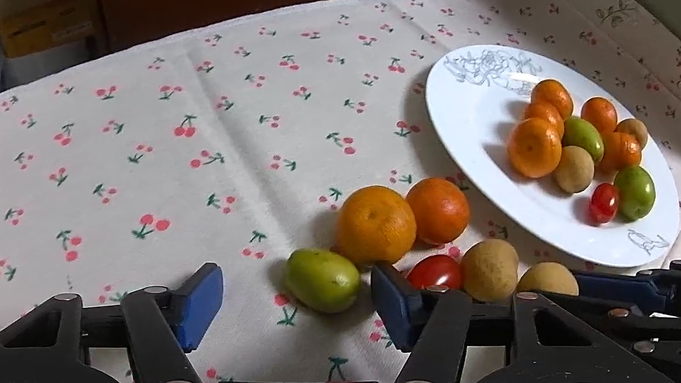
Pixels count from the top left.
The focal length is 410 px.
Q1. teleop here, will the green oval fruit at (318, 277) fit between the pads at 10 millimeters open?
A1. no

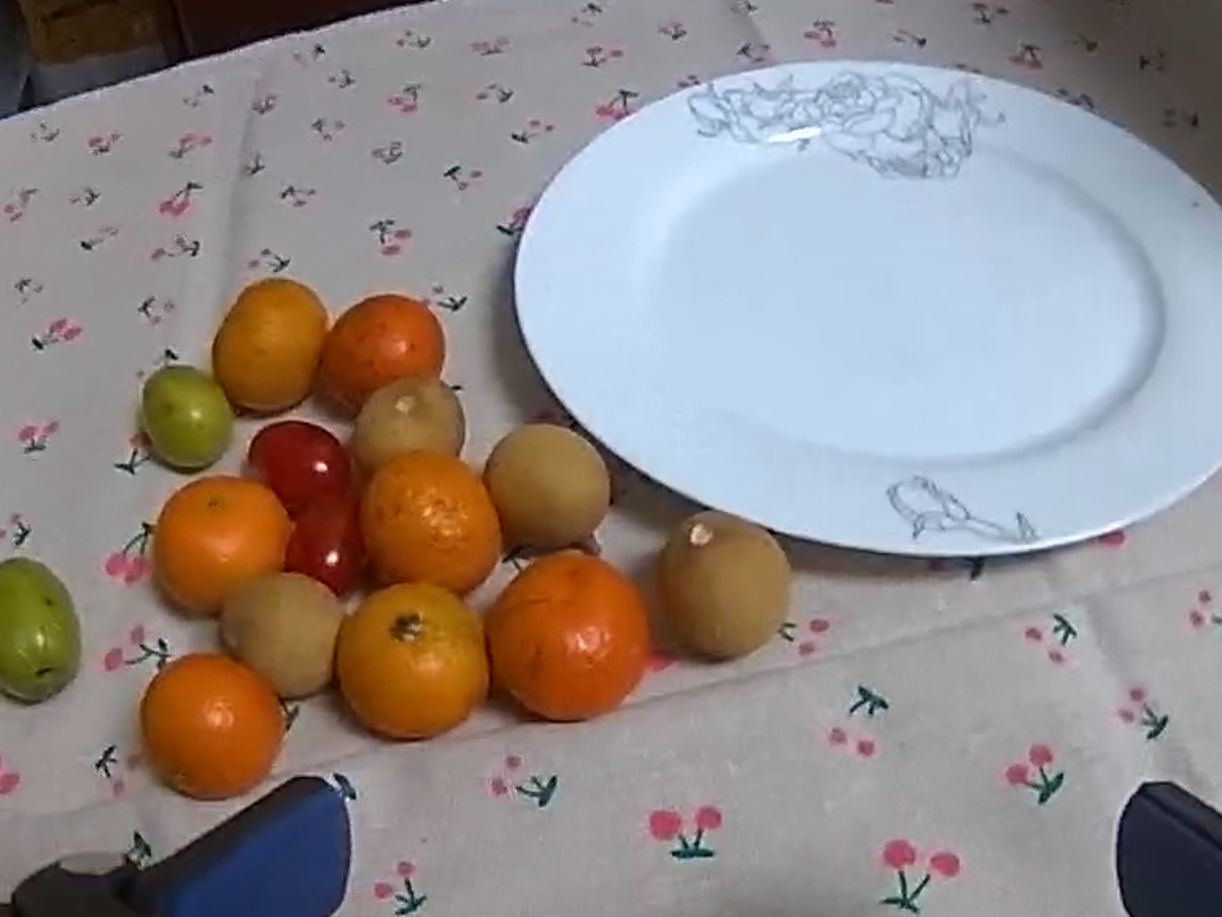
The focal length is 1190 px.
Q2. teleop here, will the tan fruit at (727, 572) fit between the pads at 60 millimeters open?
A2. yes

